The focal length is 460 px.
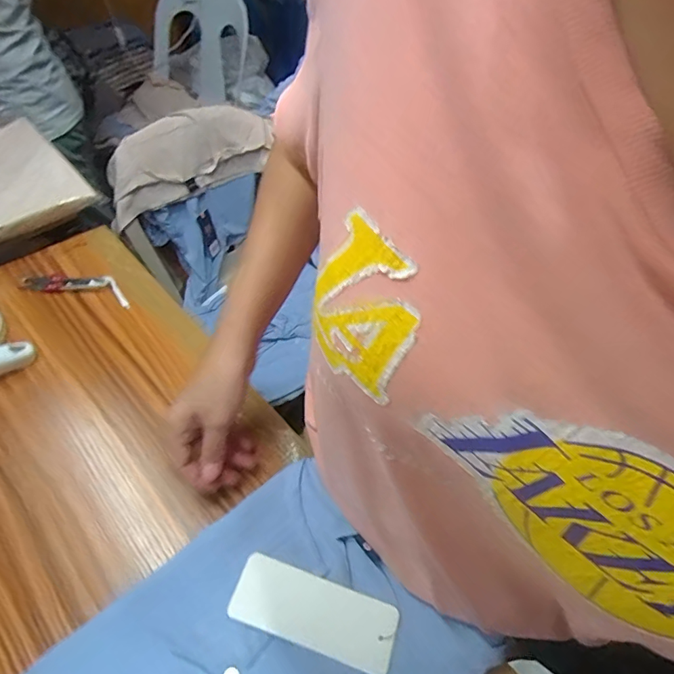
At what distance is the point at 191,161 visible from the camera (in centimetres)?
101.6

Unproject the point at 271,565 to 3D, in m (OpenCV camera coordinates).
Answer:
(-0.050, 0.176, 0.350)

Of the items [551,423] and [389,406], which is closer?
[551,423]

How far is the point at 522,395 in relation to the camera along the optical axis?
149 mm

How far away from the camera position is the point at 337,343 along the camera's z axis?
0.196 meters

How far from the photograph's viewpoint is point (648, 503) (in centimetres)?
13.1

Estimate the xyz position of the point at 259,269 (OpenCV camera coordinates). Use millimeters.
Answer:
(-65, -56, 379)

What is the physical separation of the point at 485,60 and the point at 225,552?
1.154 feet

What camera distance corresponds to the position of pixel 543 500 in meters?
0.152

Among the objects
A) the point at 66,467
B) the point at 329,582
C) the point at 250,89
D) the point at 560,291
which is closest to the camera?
the point at 560,291

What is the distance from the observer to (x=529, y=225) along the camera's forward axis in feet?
0.451

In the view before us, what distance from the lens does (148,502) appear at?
0.404 metres

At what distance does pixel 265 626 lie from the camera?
325 mm

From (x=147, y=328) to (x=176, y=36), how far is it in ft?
5.392

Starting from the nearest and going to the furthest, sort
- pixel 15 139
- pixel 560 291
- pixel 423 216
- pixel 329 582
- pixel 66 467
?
1. pixel 560 291
2. pixel 423 216
3. pixel 329 582
4. pixel 66 467
5. pixel 15 139

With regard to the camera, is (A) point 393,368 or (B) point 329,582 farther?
(B) point 329,582

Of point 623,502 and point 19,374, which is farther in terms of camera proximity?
point 19,374

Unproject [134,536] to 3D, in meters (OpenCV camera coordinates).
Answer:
(-0.173, 0.171, 0.390)

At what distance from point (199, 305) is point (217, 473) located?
0.821 m

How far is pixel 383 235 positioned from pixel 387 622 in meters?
0.297

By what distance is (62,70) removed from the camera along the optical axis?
1024 mm

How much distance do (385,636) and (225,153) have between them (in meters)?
1.015

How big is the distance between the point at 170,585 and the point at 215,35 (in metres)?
1.989
